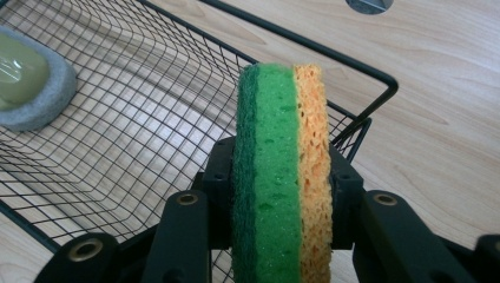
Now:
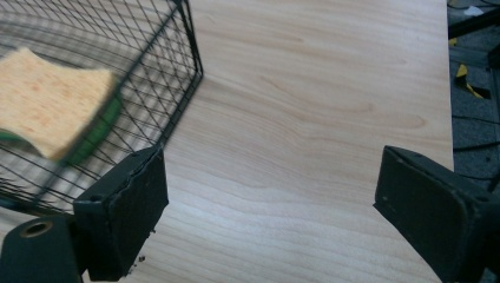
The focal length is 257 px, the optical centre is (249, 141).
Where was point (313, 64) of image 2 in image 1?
[456, 160]
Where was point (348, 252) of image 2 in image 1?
out of view
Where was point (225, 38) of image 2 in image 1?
[359, 104]
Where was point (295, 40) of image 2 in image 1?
[439, 122]
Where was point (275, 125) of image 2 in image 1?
hidden
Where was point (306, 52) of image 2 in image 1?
[450, 141]
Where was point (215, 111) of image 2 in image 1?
hidden
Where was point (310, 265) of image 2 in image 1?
out of view
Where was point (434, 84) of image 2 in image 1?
out of view
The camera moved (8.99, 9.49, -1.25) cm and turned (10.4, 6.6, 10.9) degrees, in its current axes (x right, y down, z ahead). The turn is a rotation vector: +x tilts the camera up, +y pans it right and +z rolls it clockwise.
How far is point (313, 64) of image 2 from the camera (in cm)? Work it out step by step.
Match in image 1: (456, 160)
Lens distortion: small
With the camera's turn undone = (456, 160) rotated by (-10.4, -6.6, -10.9) degrees = (418, 169)
Shift in x = 418 - 313 = 105 px
Pixels from centre = 418 - 249 = 169 px
Depth = (focal length · move right - pixels from centre · move ahead) / shift = (257 · 8.99 - 169 · (-1.25)) / 105 = (2310.43 - (-211.25)) / 105 = 2521.68 / 105 = 24.0 cm
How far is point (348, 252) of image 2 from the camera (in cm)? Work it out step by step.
Match in image 1: out of view, so can't triangulate
Estimated depth ≈ 16.2 cm
